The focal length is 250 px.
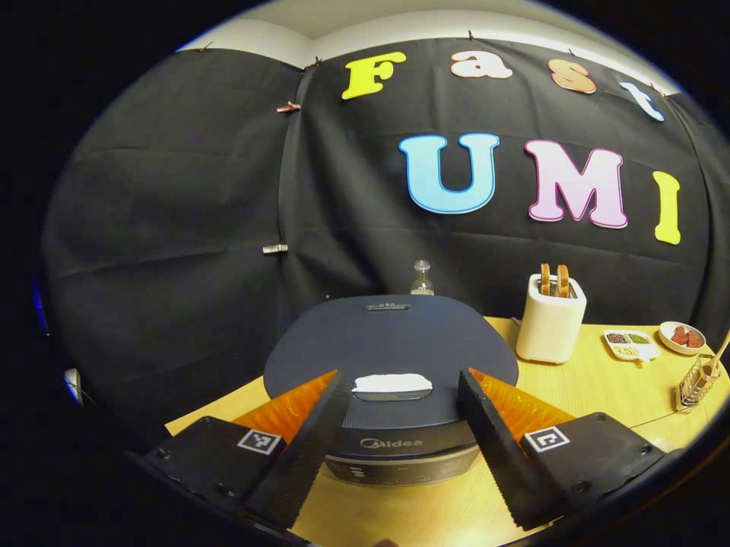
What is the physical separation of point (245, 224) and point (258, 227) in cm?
6.2

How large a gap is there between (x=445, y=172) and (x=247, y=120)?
0.827m

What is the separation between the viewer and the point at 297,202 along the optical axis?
3.138ft

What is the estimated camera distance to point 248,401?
1.207ft

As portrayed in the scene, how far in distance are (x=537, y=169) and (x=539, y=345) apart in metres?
0.591

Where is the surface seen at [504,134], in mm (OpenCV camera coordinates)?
(417, -515, 572)

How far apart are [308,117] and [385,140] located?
17.56 inches

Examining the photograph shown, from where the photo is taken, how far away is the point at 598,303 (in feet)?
1.756

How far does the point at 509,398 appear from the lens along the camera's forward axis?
0.317ft

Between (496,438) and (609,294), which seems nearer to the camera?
(496,438)

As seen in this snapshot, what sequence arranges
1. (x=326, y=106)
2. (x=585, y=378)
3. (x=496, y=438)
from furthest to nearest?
(x=326, y=106) > (x=585, y=378) > (x=496, y=438)

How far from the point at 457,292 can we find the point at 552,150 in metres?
0.648

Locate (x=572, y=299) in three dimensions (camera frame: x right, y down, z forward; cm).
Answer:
(38.9, 5.6, 34.4)

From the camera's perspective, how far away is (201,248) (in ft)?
2.255

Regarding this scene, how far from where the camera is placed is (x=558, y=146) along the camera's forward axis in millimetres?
487

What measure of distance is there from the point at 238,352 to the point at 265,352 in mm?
123

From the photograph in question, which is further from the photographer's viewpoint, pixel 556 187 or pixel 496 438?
pixel 556 187

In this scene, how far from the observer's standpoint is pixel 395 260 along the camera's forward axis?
0.862 meters

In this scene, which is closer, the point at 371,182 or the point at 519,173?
the point at 519,173

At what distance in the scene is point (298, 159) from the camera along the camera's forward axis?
0.923 metres

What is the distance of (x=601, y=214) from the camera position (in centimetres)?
46.8

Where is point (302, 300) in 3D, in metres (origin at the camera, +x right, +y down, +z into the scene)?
(-0.265, 0.125, 1.006)

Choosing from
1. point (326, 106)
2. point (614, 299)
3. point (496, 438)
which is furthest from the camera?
point (326, 106)
